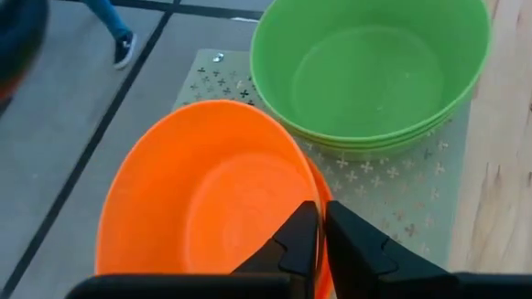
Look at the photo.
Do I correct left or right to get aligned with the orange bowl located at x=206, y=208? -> Left.
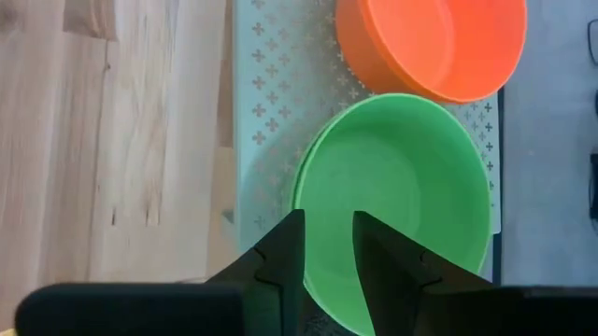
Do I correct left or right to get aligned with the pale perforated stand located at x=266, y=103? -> Left.
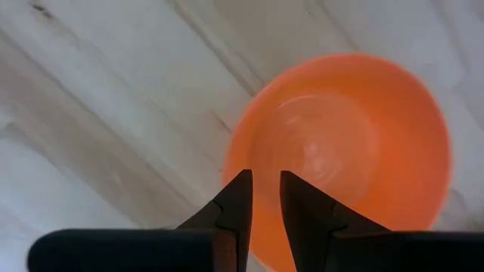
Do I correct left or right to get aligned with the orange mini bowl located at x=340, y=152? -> Right.
